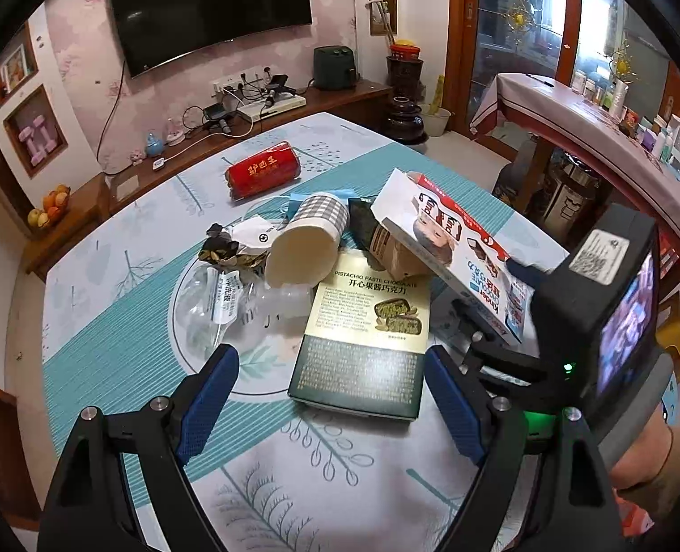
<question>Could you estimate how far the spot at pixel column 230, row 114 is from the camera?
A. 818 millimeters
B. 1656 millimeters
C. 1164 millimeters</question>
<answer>C. 1164 millimeters</answer>
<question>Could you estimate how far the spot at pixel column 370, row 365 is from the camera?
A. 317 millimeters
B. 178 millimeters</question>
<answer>B. 178 millimeters</answer>
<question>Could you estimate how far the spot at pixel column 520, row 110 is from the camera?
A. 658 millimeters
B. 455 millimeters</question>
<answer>A. 658 millimeters</answer>
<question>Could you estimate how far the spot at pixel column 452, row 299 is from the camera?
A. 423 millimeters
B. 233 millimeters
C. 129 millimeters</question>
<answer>B. 233 millimeters</answer>
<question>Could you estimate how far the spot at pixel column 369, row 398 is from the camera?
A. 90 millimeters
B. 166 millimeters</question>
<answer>B. 166 millimeters</answer>
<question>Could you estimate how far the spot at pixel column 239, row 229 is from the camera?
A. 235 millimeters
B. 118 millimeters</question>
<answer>A. 235 millimeters</answer>
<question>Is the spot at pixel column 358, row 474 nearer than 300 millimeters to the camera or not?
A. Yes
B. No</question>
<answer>A. Yes</answer>
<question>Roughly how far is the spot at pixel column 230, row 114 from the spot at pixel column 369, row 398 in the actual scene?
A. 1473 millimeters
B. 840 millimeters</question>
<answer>A. 1473 millimeters</answer>
